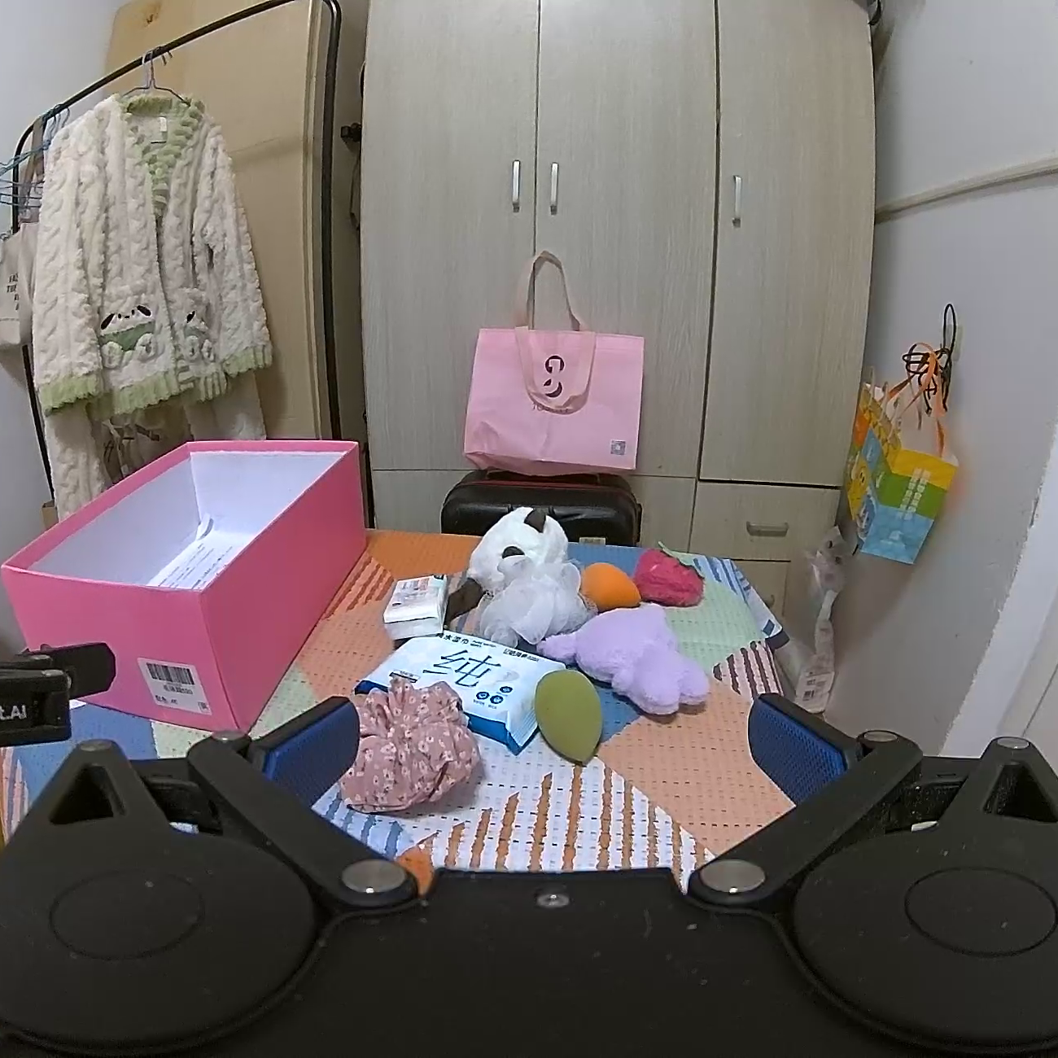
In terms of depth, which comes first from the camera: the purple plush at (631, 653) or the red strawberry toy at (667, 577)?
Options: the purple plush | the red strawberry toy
the purple plush
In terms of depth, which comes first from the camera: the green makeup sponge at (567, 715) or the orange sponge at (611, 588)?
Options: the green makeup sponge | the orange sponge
the green makeup sponge
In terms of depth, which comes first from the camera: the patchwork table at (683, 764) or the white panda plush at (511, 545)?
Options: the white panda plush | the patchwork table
the patchwork table
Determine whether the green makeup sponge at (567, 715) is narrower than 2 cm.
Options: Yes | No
No
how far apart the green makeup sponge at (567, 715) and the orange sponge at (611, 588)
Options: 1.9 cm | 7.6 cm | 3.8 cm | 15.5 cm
15.5 cm
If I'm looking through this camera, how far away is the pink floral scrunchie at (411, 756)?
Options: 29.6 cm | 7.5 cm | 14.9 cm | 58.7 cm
29.6 cm
